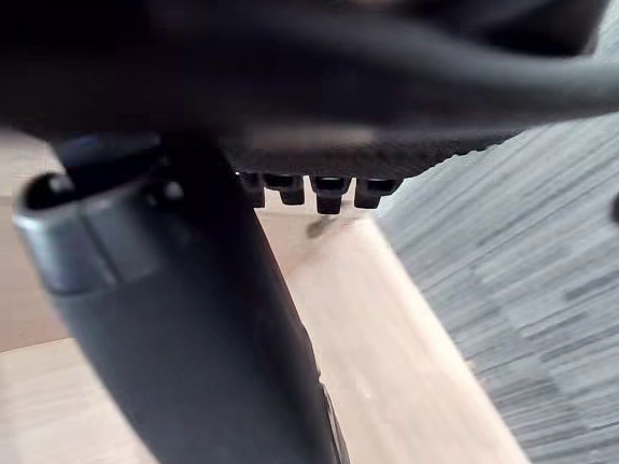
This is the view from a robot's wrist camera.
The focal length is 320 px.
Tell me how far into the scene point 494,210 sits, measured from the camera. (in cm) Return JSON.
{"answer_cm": 59.7}
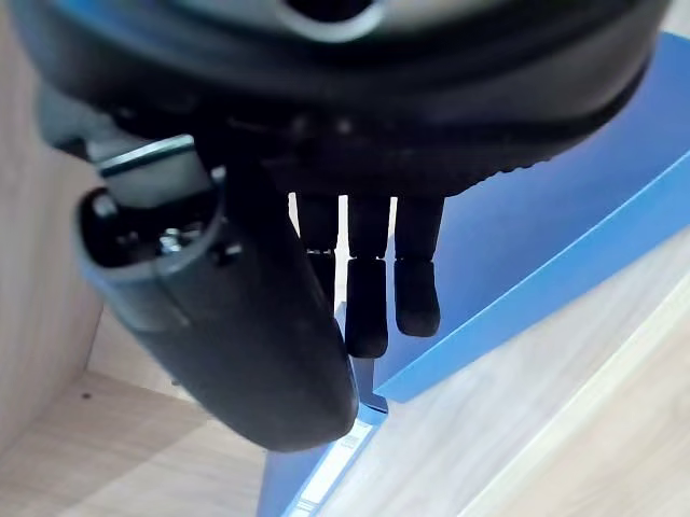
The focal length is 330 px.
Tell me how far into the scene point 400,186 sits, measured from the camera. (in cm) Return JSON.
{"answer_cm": 7.5}
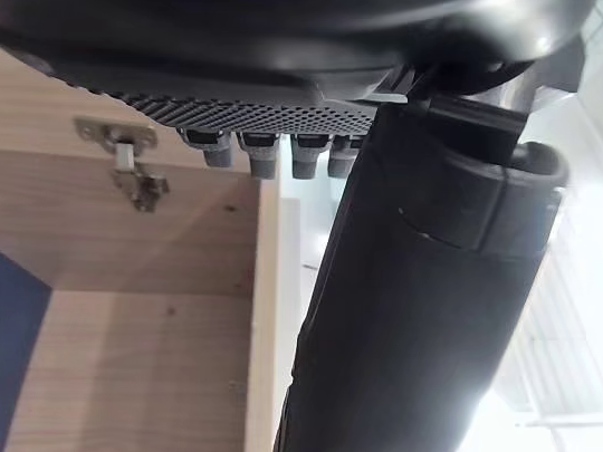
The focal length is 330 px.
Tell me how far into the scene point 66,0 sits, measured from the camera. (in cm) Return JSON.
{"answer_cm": 4.0}
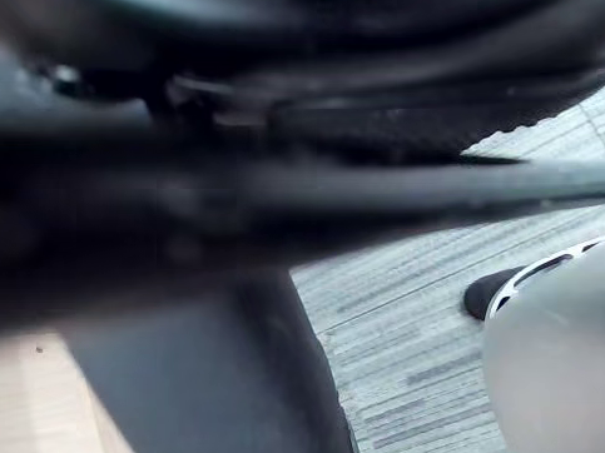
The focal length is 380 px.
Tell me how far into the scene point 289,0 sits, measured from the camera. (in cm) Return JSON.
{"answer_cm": 4.4}
